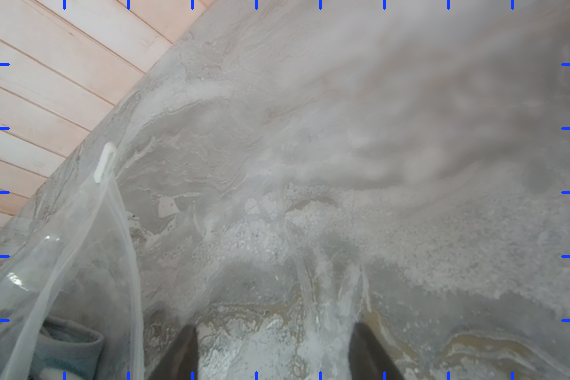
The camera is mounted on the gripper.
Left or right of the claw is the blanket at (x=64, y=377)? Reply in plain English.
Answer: The blanket at (x=64, y=377) lies to the gripper's left.
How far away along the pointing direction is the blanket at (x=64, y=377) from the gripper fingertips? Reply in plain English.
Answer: The approach depth from the fingertips to the blanket at (x=64, y=377) is about 103 millimetres.
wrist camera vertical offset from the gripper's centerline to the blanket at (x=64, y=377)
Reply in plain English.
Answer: In the wrist view, the vertical jog that puts the tool tip in line with the blanket at (x=64, y=377) is 183 millimetres down.
